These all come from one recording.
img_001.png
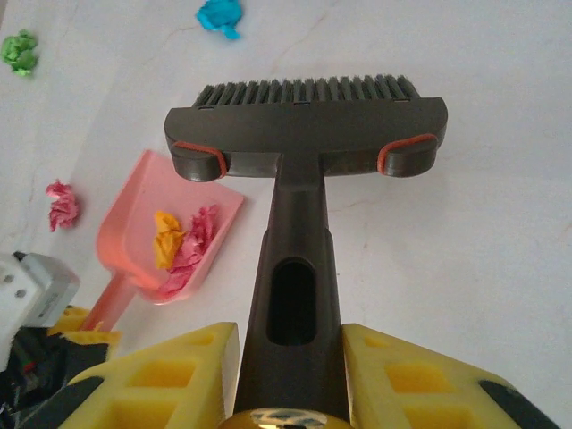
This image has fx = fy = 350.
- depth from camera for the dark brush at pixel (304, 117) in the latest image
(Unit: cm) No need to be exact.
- approximately 17 centimetres
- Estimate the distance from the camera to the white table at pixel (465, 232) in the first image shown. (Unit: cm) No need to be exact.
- approximately 25 centimetres
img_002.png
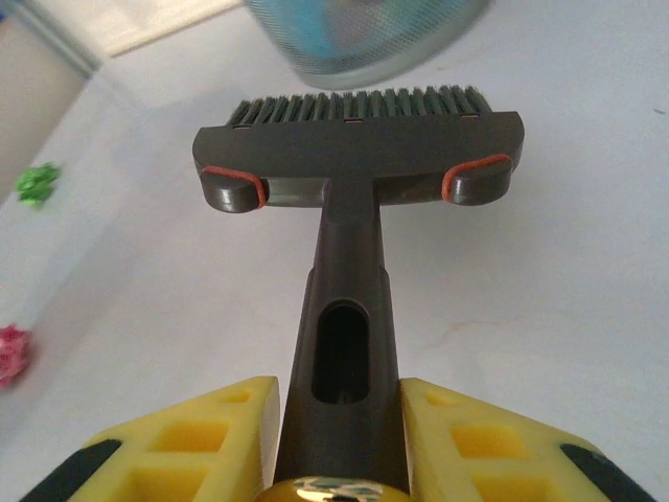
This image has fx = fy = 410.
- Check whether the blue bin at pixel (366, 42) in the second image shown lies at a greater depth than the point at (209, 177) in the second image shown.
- yes
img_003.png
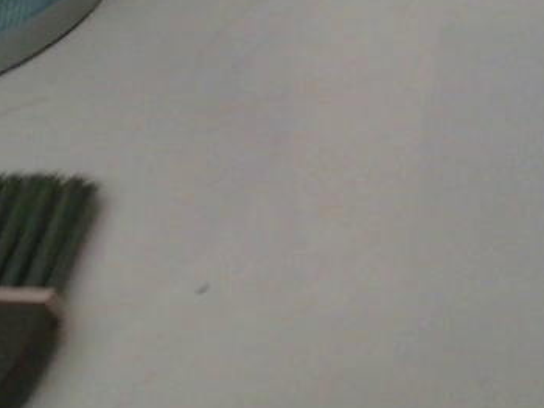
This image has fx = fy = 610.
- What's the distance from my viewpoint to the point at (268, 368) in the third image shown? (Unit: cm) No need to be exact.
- approximately 18 centimetres
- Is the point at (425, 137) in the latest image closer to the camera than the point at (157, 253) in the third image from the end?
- yes
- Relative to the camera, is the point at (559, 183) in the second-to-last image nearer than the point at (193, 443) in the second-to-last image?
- no
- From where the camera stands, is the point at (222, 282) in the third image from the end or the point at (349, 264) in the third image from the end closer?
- the point at (349, 264) in the third image from the end
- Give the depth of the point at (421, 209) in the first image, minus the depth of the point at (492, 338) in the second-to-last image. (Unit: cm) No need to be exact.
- 6 centimetres
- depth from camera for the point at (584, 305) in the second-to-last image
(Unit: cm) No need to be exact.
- approximately 19 centimetres
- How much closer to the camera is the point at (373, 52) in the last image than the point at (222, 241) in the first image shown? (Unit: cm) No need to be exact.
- 6 centimetres
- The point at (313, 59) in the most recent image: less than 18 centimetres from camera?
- no
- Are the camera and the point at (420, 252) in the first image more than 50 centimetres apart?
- no
